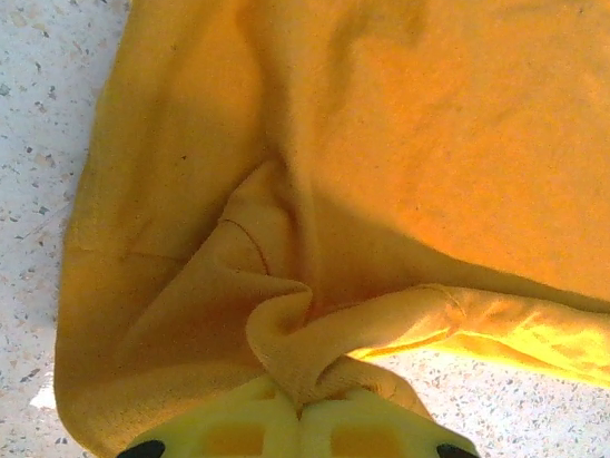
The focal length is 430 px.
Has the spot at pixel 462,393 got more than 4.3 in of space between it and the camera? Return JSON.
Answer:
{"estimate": true}
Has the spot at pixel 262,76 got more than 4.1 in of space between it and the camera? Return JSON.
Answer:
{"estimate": true}
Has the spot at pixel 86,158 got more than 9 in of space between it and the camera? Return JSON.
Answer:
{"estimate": false}
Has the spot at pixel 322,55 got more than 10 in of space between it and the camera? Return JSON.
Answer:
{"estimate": false}
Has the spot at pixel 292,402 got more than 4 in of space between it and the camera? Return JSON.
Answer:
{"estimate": false}
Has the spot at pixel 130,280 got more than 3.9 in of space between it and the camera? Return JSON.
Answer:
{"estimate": true}
